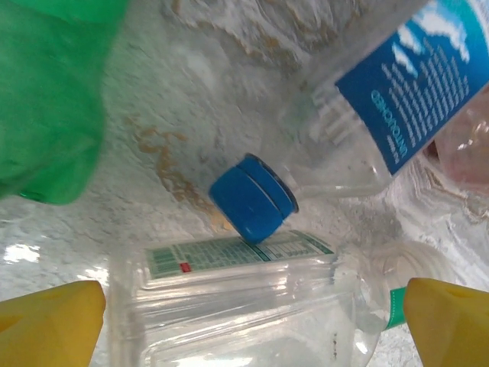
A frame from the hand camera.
**Question:** With the photo rotated by two full turns, is the blue-capped bottle at column 252, row 197 to the right or left of the green bottle at column 53, row 92?
**Answer:** right

**Question:** From the camera's view, would pushing the blue-capped bottle at column 252, row 197 on its left side make it slide toward the green bottle at column 53, row 92?
**Answer:** no

